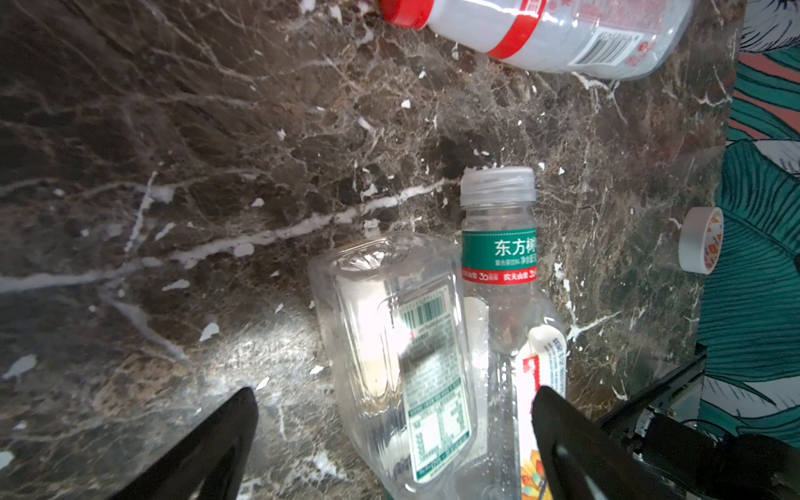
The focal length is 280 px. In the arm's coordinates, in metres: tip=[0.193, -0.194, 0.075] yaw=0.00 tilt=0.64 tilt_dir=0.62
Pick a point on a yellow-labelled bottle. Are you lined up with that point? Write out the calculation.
Yellow-labelled bottle: pixel (502, 259)
Spot straight below the gripper: (373, 385)
Gap right in the picture: about 0.082 m
Gap up in the picture: about 0.036 m
Picture right, in the arm's axes = (cos(yaw), sin(yaw)) = (cos(0.00), sin(0.00)) = (1.000, 0.000)
Picture up, in the arm's axes = (-sin(yaw), cos(yaw)) = (0.000, 1.000)
Move = gap right * picture right + gap up * picture up = 0.082 * (1.000, 0.000) + 0.036 * (0.000, 1.000) = (0.082, 0.036) m
New position = tip + move = (0.193, -0.194) + (0.082, 0.036) = (0.275, -0.158) m
Length of the move = sqrt(0.082^2 + 0.036^2) = 0.090 m
Lined up (within 0.02 m)? 0.090 >= 0.02, so no
